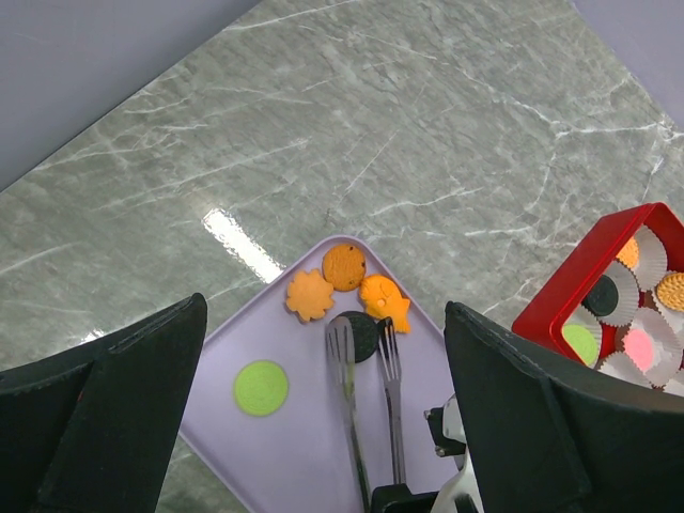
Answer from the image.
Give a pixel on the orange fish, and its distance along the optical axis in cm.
(387, 301), 37.6 cm
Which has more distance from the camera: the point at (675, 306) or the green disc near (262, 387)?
point at (675, 306)
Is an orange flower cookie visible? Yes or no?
yes
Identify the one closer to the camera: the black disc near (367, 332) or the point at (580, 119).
black disc near (367, 332)
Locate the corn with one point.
corn not found
